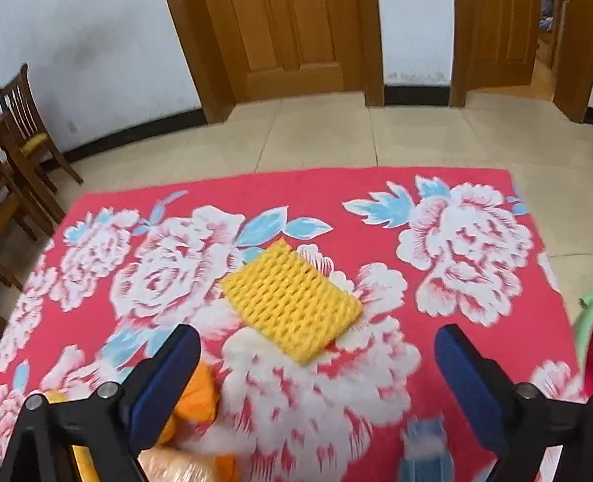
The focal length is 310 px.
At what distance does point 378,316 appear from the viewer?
0.180 meters

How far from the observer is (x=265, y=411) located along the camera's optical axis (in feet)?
0.507

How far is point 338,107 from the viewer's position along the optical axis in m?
1.479

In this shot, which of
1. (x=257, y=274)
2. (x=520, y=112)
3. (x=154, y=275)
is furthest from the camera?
(x=520, y=112)

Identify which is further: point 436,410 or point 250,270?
point 250,270

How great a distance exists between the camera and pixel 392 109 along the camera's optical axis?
139.5cm

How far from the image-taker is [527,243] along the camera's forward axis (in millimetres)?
187

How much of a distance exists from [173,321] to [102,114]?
6.593 feet

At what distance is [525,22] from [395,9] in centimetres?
106.9

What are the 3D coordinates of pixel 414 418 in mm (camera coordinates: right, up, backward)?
(63, -97, -136)

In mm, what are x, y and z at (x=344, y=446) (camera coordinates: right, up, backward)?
(24, -110, -134)

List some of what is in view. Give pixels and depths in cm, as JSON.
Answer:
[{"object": "blue scrap", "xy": [423, 453], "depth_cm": 11.2}]

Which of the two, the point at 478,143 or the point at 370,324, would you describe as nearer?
the point at 370,324

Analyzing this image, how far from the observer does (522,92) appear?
1406mm

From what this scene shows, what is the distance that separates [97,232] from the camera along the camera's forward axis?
0.982ft

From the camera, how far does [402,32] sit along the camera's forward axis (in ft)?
3.604

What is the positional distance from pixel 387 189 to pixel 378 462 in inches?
8.18

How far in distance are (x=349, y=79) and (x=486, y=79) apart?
901 millimetres
